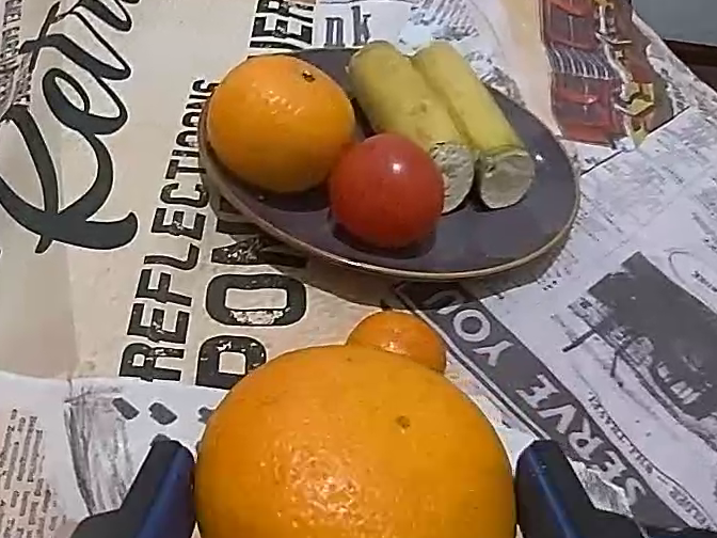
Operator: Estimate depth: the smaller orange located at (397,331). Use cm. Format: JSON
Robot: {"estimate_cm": 23.0}
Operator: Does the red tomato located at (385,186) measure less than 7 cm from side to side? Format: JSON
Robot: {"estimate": true}
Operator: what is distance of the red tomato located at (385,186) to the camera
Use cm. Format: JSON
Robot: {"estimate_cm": 26.4}
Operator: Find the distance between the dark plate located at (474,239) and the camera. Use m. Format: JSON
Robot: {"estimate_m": 0.303}
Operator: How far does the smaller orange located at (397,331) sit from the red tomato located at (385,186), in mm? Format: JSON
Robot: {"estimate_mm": 66}
